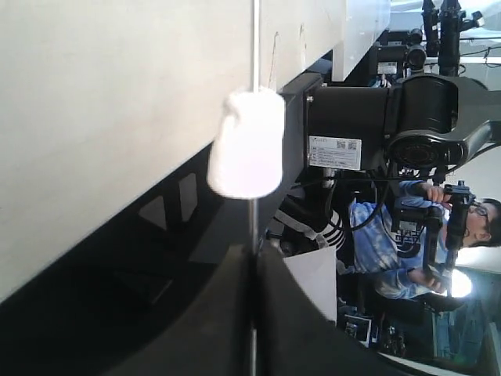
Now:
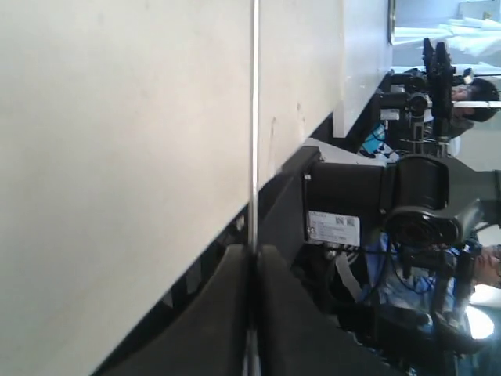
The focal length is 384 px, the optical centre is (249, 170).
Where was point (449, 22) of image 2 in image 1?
out of view
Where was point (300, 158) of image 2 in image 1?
[302, 81]
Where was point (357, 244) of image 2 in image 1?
[357, 168]
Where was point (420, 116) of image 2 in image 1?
[419, 69]
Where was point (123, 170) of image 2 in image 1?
[116, 24]
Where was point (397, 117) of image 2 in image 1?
[394, 71]
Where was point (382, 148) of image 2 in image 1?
hidden
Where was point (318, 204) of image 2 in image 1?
[319, 129]
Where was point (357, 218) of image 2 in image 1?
[359, 142]
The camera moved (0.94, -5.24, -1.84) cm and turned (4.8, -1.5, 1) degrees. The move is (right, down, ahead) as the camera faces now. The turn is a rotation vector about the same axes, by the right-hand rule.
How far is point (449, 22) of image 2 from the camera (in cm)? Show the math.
Same point in image 1: out of view, so can't triangulate
Depth by eye ≈ 342.2 cm
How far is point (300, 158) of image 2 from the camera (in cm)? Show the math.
Same point in image 1: (302, 81)
Lens distortion: small
With the camera's turn undone = (302, 81) rotated by (-4.8, 1.5, -1) degrees = (310, 113)
Shift in y = 113 − 158 = -45 px
Pixels from centre = 113 − 170 = -57 px
Depth = (focal length × move down − pixels from centre × move ahead) ÷ shift = (384 × (-5.24) − (-57) × (-1.84)) ÷ (-45) = (-2012.16 − 104.88) ÷ (-45) = -2117.04 ÷ (-45) = 47.0 cm
